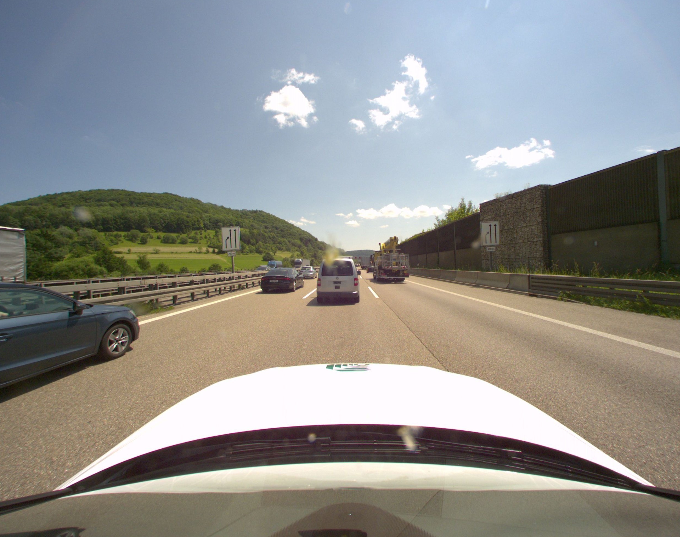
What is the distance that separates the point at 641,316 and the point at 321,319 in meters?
8.56

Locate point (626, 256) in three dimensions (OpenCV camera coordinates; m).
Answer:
(12.99, -0.54, 11.82)

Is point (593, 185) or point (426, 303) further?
point (593, 185)

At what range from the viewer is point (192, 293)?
41.6 feet

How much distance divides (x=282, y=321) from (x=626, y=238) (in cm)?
1562

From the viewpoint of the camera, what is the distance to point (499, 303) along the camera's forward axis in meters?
9.69

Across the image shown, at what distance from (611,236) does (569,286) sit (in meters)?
5.12

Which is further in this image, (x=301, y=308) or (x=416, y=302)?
(x=416, y=302)

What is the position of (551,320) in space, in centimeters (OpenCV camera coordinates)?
(536, 130, 669)

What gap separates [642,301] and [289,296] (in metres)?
12.6

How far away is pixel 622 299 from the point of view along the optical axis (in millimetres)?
8316

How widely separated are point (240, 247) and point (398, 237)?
12.1 meters

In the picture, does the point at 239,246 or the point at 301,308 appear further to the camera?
the point at 239,246

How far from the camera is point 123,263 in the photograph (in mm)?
71962

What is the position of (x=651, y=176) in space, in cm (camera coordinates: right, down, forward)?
(1317, -384, 1094)

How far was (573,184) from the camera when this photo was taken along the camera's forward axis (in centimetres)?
1407

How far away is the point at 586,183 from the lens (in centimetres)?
1345

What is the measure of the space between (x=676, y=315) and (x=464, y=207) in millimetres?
26097

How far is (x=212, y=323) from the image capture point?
721 cm

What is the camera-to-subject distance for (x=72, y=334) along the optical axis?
3859 mm

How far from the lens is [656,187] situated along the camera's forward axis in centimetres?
1081

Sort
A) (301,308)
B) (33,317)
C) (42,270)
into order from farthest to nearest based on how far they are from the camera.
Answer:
(42,270) → (301,308) → (33,317)

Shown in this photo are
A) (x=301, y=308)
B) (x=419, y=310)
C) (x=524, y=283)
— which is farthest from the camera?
(x=524, y=283)
